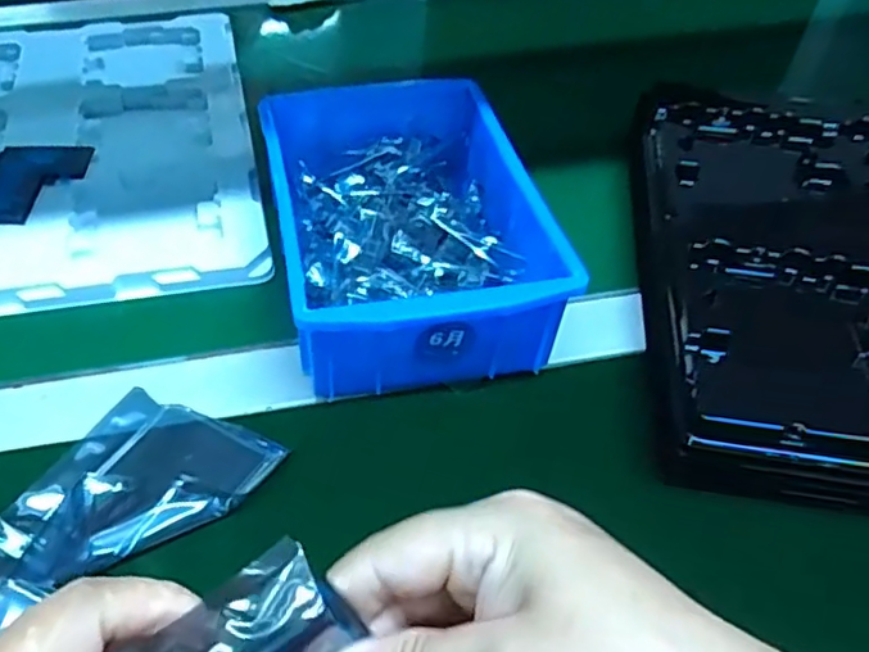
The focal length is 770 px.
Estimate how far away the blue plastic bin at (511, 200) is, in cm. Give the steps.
Endpoints: (408, 82), (449, 382)
Actual span ≈ 16.7 cm
Apparent span = √((449 − 408)² + (382 − 82)²) = 303 px
Depth = focal length × actual span / apparent span = 770 × 16.7 / 303 = 42.4 cm
